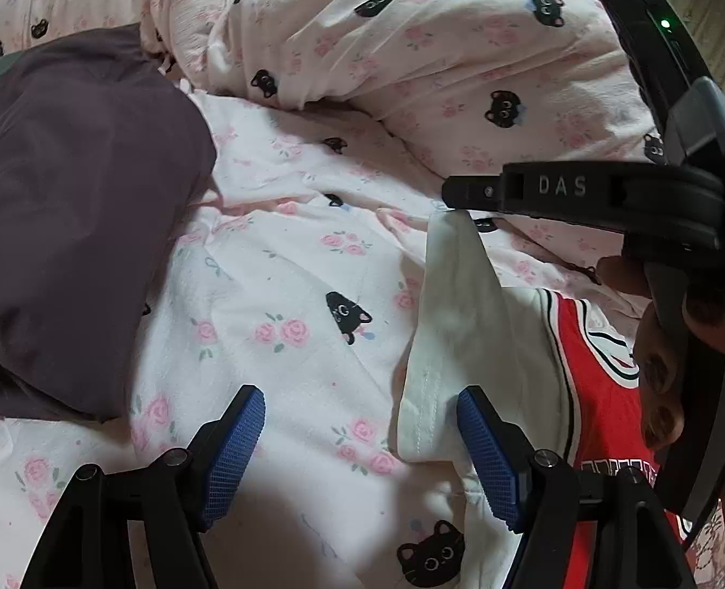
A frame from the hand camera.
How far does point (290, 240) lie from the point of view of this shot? 18.7 cm.
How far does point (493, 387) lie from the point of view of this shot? 13.6 cm.
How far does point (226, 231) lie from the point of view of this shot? 17.0 cm.
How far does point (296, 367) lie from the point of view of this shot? 12.6 cm.
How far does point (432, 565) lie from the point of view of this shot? 9.7 cm.
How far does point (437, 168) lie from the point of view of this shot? 29.5 cm.
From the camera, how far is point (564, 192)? 7.6 cm.
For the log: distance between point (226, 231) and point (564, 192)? 16.2 cm.
